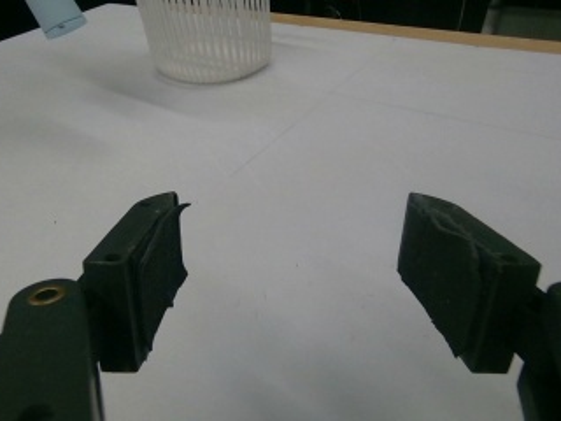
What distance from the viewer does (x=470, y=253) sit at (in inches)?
2.97

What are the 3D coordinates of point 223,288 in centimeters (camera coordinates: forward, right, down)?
(18.1, -2.7, 3.7)

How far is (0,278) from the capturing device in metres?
0.192

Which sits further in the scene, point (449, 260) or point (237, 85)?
point (237, 85)

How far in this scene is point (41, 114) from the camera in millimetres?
331

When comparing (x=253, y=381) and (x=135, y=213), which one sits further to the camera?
(x=253, y=381)

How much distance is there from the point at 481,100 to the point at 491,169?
87mm

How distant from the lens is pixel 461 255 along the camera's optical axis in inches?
3.08

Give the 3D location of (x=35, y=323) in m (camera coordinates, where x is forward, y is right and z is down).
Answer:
(0.059, -0.039, 0.018)

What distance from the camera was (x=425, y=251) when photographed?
9.0cm

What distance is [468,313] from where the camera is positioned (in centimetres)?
7.6

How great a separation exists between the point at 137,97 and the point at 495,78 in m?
0.308

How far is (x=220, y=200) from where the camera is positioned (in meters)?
0.228

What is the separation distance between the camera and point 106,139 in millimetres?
291

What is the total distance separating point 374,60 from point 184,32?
0.176 m

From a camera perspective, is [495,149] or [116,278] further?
[495,149]

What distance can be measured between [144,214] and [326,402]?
0.101 meters

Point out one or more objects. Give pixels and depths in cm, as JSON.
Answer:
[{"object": "basket", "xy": [205, 41], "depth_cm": 32.1}]
